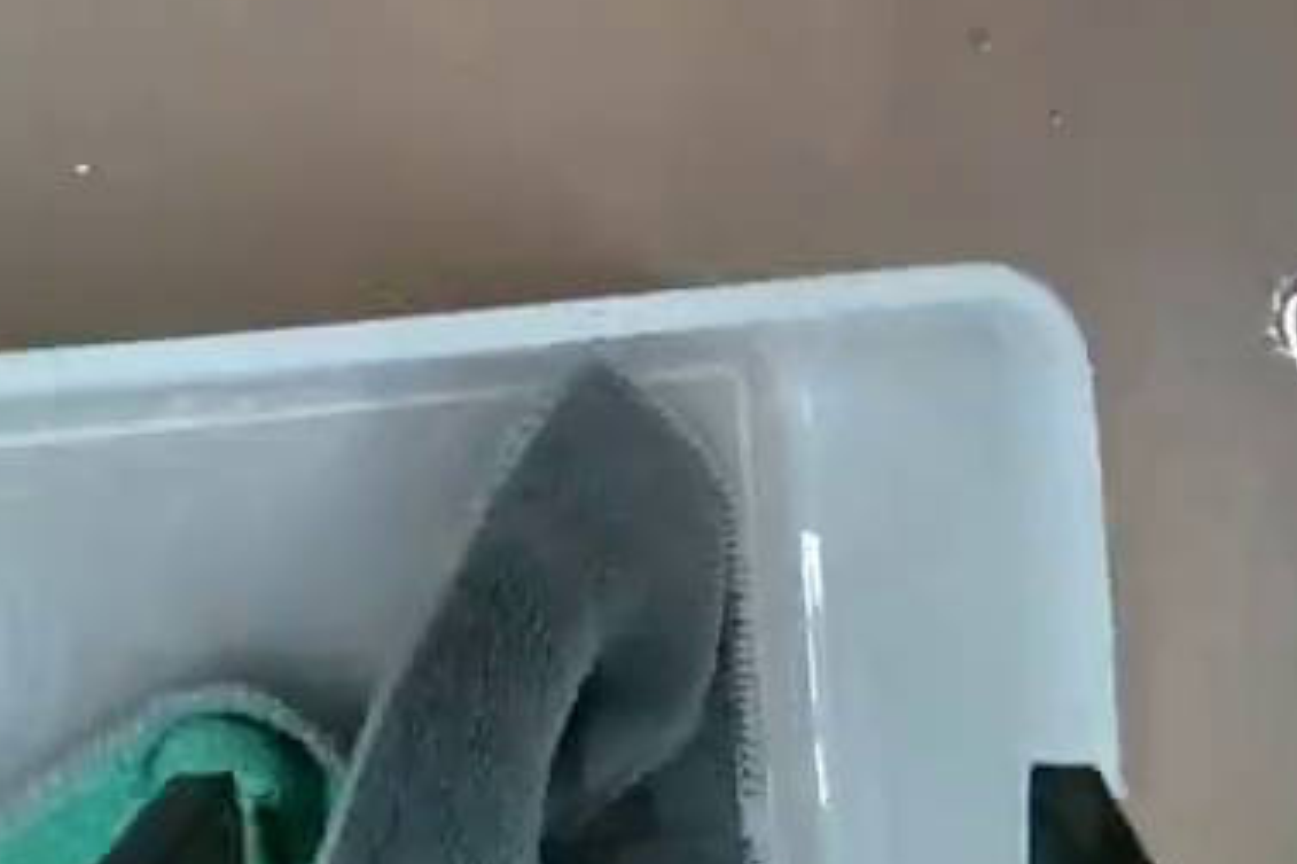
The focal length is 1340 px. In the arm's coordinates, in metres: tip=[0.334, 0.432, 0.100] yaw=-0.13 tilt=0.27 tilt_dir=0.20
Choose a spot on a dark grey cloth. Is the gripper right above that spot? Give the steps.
Dark grey cloth: pixel (562, 752)
Going straight down, the gripper lands at: (581, 654)
Error right in the image ~ -0.002 m
Error up in the image ~ -0.017 m
Image right, in the arm's axes = (cos(yaw), sin(yaw)) = (cos(-0.13), sin(-0.13)) = (0.992, -0.130)
Image up, in the arm's axes = (-sin(yaw), cos(yaw)) = (0.130, 0.992)
Move = error right * image right + error up * image up = -0.002 * (0.992, -0.130) + (-0.017) * (0.130, 0.992) = (-0.004, -0.017) m
Target = tip + move = (0.334, 0.432) + (-0.004, -0.017) = (0.330, 0.415) m
Length of the move = sqrt((-0.004)**2 + (-0.017)**2) = 0.017 m
Lined up (within 0.02 m)? 0.017 < 0.02, so yes
